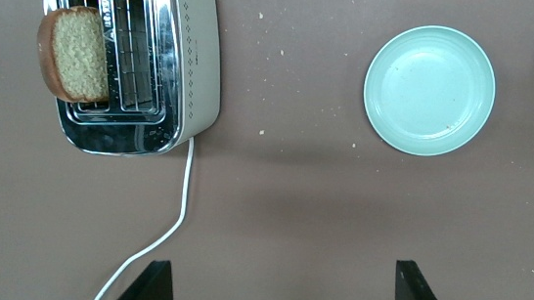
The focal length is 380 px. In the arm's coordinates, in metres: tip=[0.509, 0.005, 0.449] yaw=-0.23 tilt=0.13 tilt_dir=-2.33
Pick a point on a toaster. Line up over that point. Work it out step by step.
Toaster: at (156, 8)
Where the gripper would land: (321, 107)
Offset right in the picture: about -0.176 m
Offset up in the picture: about 0.142 m
Picture right, in the arm's axes = (cos(yaw), sin(yaw)) = (cos(-0.23), sin(-0.23)) = (0.974, -0.228)
Picture up, in the arm's axes = (-sin(yaw), cos(yaw)) = (0.228, 0.974)
Move = offset right * picture right + offset up * picture up = -0.176 * (0.974, -0.228) + 0.142 * (0.228, 0.974) = (-0.139, 0.178) m
Target = tip + move = (0.509, 0.005) + (-0.139, 0.178) = (0.370, 0.183) m
Distance to move = sqrt((-0.139)^2 + 0.178^2) = 0.226 m
Lined up before the move (within 0.02 m)? 0.226 >= 0.02, so no
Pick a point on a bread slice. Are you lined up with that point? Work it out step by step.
Bread slice: at (69, 38)
Where the gripper would land: (321, 107)
Offset right in the picture: about -0.263 m
Offset up in the picture: about 0.110 m
Picture right, in the arm's axes = (cos(yaw), sin(yaw)) = (cos(-0.23), sin(-0.23)) = (0.974, -0.228)
Picture up, in the arm's axes = (-sin(yaw), cos(yaw)) = (0.228, 0.974)
Move = offset right * picture right + offset up * picture up = -0.263 * (0.974, -0.228) + 0.110 * (0.228, 0.974) = (-0.231, 0.167) m
Target = tip + move = (0.509, 0.005) + (-0.231, 0.167) = (0.278, 0.172) m
Distance to move = sqrt((-0.231)^2 + 0.167^2) = 0.285 m
Lined up (within 0.02 m)? 0.285 >= 0.02, so no
